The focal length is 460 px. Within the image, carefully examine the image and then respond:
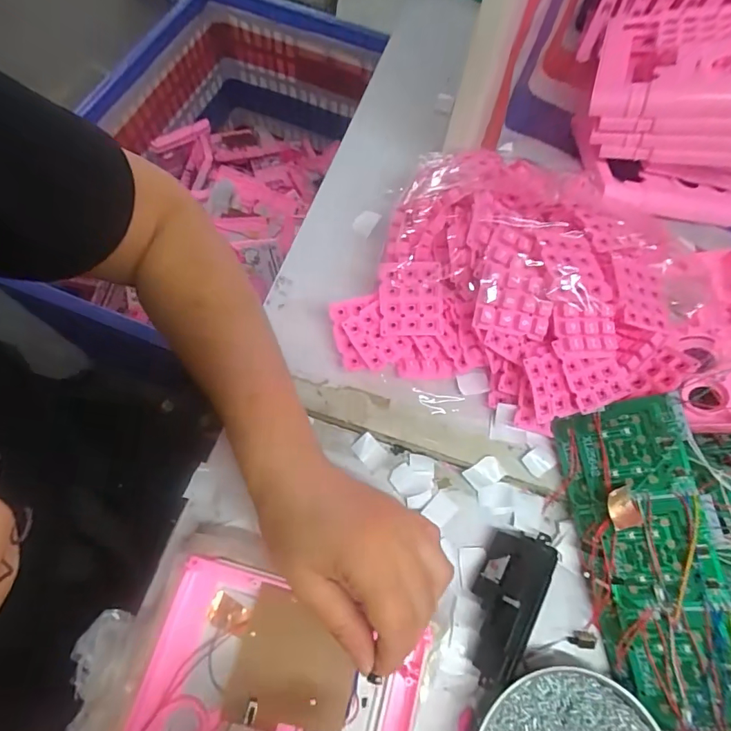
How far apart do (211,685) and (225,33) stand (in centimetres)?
121.0

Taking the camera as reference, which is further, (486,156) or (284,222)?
(284,222)

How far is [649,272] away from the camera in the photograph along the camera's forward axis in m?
0.404

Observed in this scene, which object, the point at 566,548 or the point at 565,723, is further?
the point at 566,548

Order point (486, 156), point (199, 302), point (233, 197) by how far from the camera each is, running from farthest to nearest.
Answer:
1. point (233, 197)
2. point (486, 156)
3. point (199, 302)

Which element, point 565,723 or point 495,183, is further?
point 495,183

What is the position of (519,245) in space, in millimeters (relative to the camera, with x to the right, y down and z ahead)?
(120, -93, 355)

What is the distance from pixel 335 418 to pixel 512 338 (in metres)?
0.154

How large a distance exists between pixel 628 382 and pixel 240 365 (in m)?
0.295

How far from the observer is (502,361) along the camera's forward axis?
0.372 metres

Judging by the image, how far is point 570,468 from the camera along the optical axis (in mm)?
356

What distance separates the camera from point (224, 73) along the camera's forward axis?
111.5 centimetres

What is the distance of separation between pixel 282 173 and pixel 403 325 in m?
0.808

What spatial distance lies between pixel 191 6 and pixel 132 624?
1354 millimetres

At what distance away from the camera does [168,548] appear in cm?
33.7

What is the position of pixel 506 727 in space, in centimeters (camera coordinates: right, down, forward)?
(9.5, 24.3, 30.6)

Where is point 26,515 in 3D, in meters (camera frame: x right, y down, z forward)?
(-0.184, 0.081, 0.247)

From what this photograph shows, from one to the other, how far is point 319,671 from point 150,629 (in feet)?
0.359

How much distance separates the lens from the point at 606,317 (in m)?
0.354

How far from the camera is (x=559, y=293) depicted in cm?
33.0

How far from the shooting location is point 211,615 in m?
0.297

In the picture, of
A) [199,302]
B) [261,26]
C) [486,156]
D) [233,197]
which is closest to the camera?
[199,302]

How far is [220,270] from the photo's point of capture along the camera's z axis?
1.073 ft
